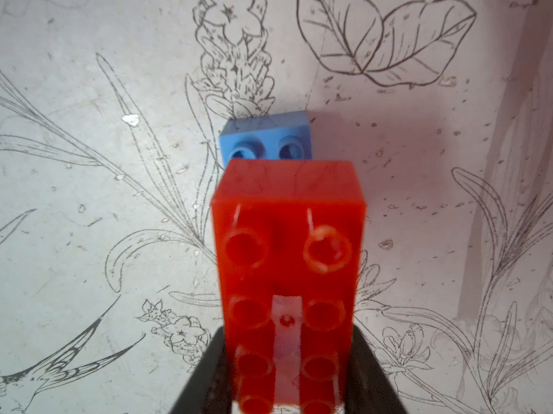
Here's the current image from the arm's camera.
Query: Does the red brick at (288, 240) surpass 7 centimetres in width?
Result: nope
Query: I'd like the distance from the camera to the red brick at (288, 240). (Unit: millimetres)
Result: roughly 66 millimetres
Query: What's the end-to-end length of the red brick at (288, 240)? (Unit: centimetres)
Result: roughly 6.0 centimetres
